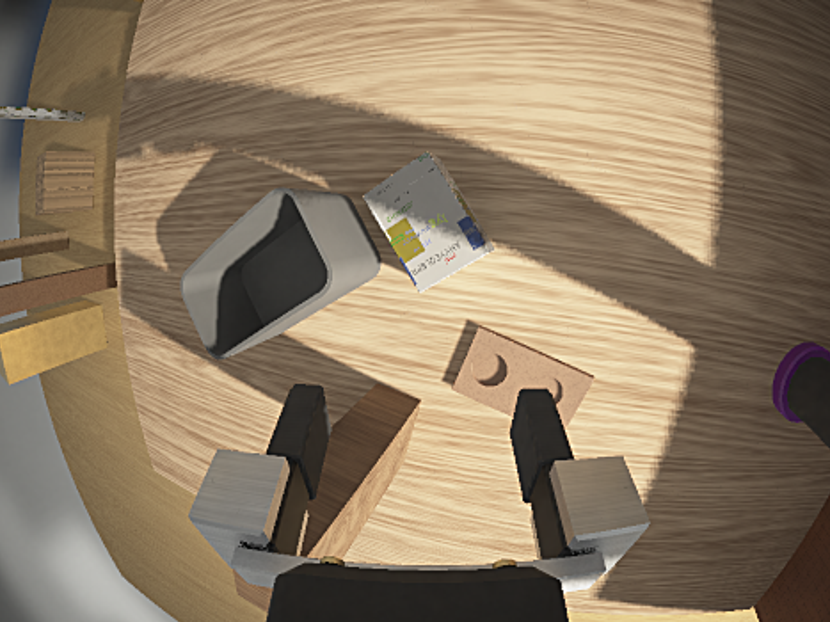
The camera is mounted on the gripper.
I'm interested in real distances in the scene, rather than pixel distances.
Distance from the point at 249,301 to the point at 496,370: 30.7 centimetres
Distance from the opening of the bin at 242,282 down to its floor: 9.7 centimetres
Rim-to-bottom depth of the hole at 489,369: 0.7 centimetres
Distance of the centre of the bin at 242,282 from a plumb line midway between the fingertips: 22.1 centimetres
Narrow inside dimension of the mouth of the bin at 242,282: 9.4 centimetres
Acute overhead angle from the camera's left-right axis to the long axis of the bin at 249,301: 29°
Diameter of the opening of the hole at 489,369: 3.7 centimetres
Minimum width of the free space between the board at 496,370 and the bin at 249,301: 11.7 centimetres
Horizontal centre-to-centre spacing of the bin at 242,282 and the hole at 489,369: 23.4 centimetres
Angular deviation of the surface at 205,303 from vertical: 0°
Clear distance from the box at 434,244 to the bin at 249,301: 2.8 centimetres
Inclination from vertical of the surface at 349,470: 0°
